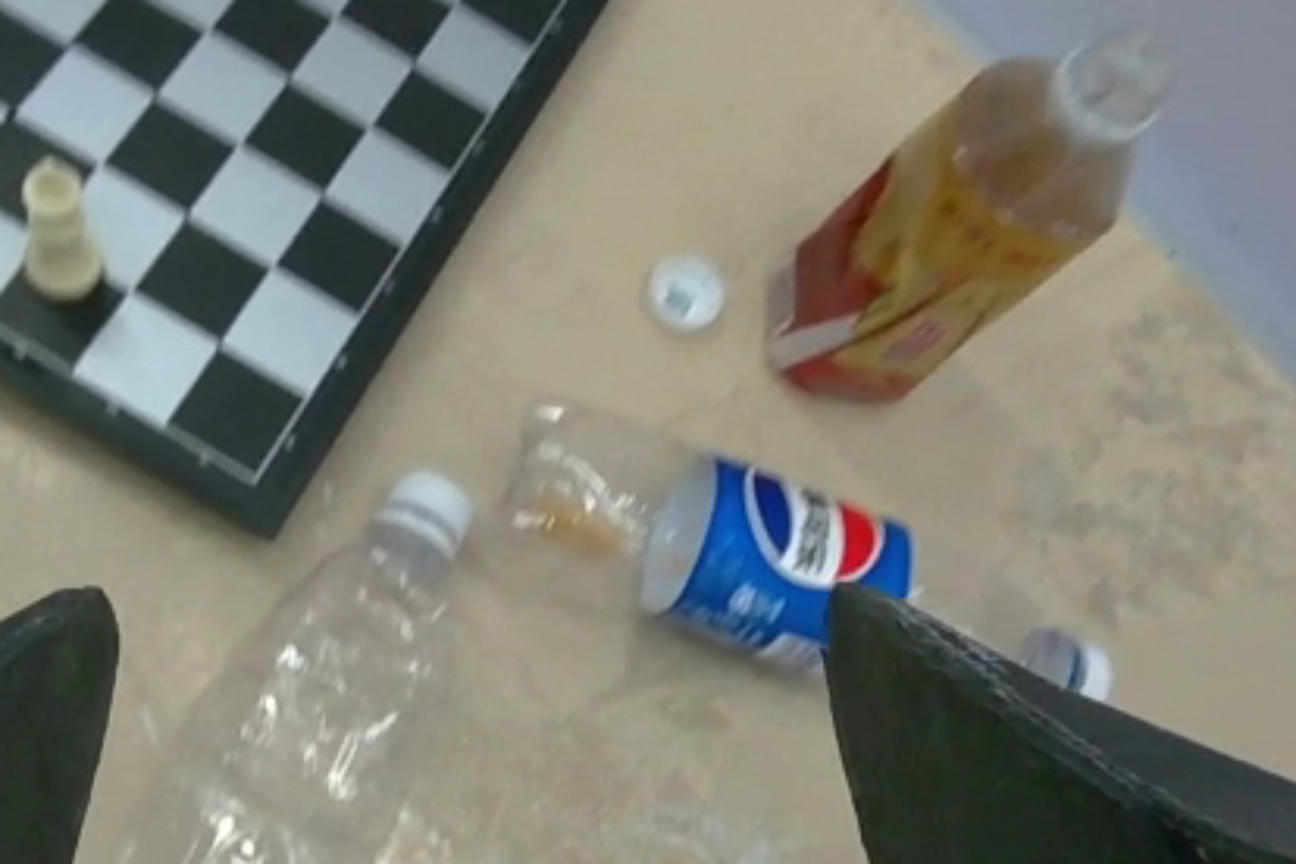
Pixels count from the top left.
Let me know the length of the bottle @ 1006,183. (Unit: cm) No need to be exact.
Maybe 18 cm.
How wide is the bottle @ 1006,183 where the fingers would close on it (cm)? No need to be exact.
Around 6 cm, I'd say.
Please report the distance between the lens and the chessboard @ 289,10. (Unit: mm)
Its depth is about 473 mm.
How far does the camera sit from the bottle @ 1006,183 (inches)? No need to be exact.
Approximately 15 in.
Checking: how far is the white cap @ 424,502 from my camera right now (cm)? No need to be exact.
Close to 42 cm.
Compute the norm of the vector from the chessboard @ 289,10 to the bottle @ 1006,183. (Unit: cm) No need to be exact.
My estimate is 27 cm.
